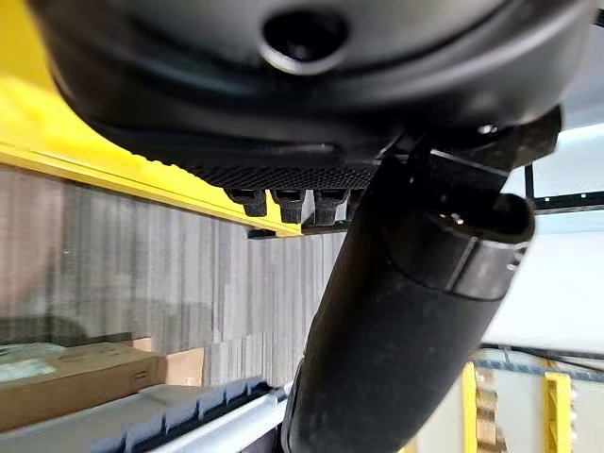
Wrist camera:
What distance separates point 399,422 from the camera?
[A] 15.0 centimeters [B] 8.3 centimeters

[B] 8.3 centimeters

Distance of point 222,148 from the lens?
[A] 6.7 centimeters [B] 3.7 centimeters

[A] 6.7 centimeters

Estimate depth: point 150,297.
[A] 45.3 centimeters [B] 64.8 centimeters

[B] 64.8 centimeters

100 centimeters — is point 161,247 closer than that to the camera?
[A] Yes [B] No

[A] Yes

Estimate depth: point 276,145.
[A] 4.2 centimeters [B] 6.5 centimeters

[B] 6.5 centimeters

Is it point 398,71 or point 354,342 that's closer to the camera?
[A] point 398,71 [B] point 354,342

[A] point 398,71

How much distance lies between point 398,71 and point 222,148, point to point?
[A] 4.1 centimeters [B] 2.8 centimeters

[A] 4.1 centimeters

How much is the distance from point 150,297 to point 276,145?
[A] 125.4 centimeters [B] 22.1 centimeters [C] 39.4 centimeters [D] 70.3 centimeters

[D] 70.3 centimeters

